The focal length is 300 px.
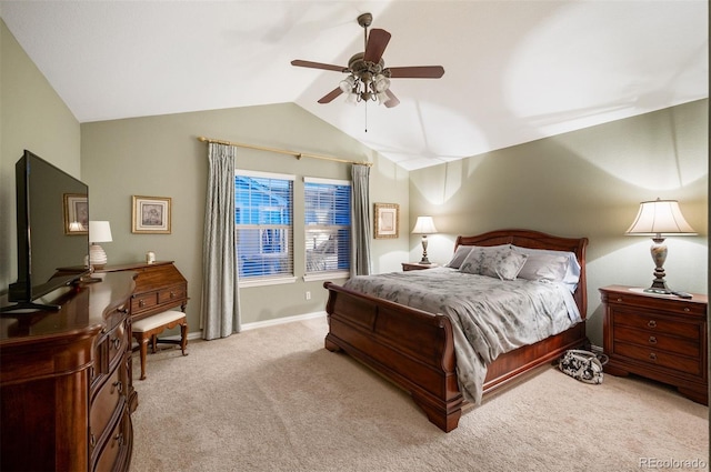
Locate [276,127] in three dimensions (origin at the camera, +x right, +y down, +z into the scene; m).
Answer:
(-1.13, -1.55, 4.31)

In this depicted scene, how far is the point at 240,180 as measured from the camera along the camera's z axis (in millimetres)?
4113

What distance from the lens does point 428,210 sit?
529cm

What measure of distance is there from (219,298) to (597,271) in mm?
4373

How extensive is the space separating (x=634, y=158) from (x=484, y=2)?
2.20 m

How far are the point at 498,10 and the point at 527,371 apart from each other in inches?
115

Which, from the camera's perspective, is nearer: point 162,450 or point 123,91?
point 162,450

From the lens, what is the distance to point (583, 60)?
2.53 metres

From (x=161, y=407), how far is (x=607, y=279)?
4320mm

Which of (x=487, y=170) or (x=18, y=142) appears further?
(x=487, y=170)

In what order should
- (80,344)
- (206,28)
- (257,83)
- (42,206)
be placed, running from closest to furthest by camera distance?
(80,344) → (42,206) → (206,28) → (257,83)

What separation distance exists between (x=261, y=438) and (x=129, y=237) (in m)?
2.74

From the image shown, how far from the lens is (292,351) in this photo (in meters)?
3.34

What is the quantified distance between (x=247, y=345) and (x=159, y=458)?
1.73 m

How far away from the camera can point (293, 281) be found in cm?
451

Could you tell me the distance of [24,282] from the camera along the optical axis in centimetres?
123

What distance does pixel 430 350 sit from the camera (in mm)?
2164

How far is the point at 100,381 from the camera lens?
1.27m

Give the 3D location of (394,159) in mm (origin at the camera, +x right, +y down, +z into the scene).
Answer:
(700, -1361, 5367)

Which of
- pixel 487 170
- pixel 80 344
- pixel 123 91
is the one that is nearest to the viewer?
pixel 80 344

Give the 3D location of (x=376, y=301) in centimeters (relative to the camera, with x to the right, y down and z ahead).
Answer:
(18, 58, 267)

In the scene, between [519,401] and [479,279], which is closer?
[519,401]

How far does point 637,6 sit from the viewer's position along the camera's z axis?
2.03 metres
